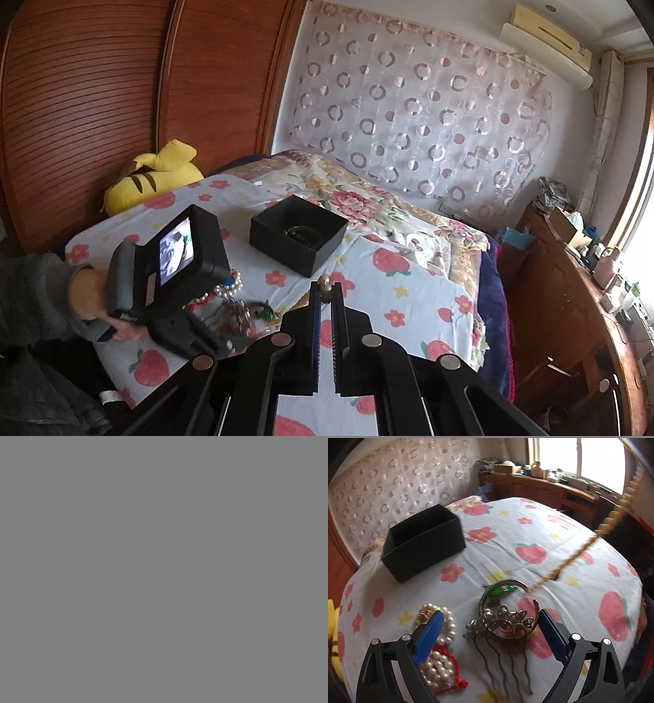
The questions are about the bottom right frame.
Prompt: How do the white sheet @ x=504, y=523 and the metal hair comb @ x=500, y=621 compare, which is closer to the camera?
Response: Between the white sheet @ x=504, y=523 and the metal hair comb @ x=500, y=621, the one closer to the camera is the metal hair comb.

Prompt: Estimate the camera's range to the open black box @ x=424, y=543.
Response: The range from the camera to the open black box @ x=424, y=543 is 15.1 centimetres.

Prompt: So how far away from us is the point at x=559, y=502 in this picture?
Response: The point at x=559, y=502 is at a depth of 96.3 centimetres.

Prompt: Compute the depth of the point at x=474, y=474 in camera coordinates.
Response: The point at x=474, y=474 lies at roughly 157.6 centimetres from the camera.

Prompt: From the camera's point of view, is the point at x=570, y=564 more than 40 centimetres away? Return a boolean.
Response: False

